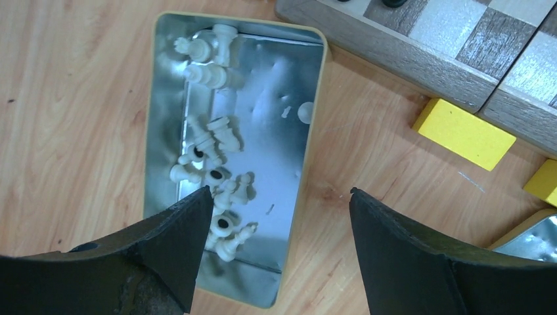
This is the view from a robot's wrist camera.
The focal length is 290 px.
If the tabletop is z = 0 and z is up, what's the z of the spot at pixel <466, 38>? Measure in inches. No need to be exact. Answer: Its height is 1 inch.
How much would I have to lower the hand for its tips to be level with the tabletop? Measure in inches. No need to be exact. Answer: I'd estimate 3 inches.
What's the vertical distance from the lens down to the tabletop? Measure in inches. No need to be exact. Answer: The camera is at 9 inches.
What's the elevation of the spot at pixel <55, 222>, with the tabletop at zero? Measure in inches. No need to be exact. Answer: Its height is 0 inches.
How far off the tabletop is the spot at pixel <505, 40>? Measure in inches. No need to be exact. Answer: It's 1 inch up.
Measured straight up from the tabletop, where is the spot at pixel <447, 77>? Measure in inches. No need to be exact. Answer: Its height is 1 inch.
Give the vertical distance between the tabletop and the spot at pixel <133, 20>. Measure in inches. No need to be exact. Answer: Its height is 0 inches.
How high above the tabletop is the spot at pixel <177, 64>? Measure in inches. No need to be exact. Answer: Its height is 1 inch.
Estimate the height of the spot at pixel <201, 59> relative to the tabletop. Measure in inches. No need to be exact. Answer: It's 1 inch up.
